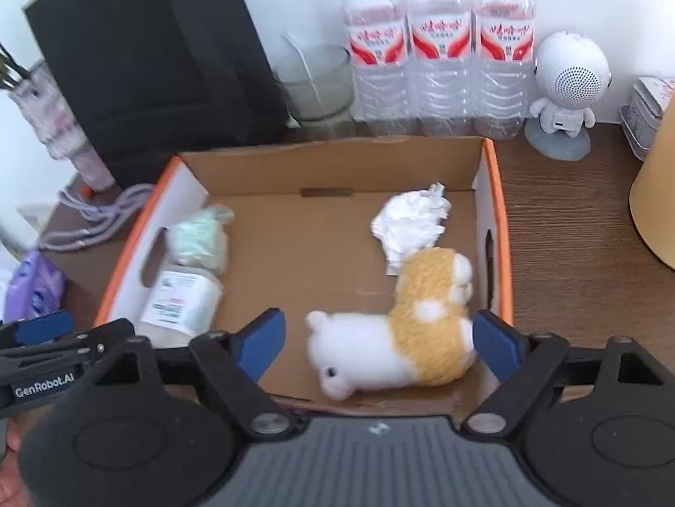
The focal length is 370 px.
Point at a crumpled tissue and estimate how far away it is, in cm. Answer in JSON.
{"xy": [412, 222], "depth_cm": 31.4}
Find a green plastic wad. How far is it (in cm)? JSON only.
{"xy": [201, 237], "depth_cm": 31.2}
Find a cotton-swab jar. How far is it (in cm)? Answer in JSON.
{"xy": [181, 304], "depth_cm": 28.1}
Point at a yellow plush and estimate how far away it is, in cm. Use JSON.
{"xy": [431, 307], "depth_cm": 23.7}
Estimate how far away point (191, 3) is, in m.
0.253
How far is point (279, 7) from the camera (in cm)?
34.5
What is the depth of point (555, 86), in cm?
31.5
